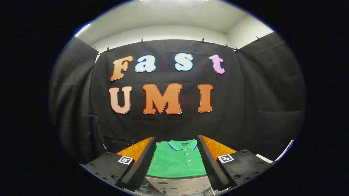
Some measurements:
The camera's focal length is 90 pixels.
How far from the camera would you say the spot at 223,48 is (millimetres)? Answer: 870 millimetres.
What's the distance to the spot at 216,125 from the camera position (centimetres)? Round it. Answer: 84 centimetres.
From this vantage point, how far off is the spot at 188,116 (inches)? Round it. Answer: 32 inches.
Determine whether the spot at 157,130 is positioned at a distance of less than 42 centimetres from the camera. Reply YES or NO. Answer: NO.
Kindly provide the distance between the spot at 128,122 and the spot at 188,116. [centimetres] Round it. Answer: 62 centimetres.
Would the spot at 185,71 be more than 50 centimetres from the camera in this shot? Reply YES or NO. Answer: YES.
